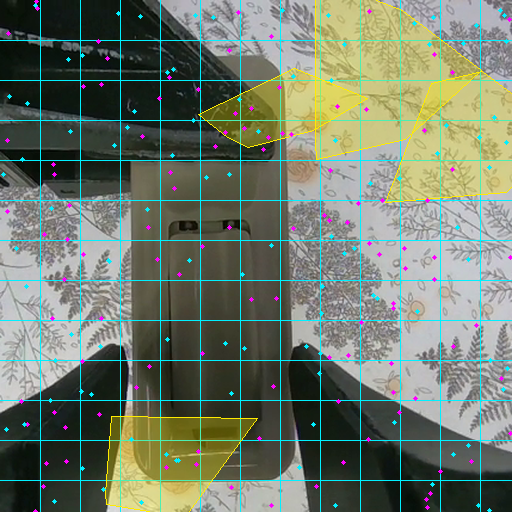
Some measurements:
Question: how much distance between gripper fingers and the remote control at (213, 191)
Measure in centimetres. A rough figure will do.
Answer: 5cm

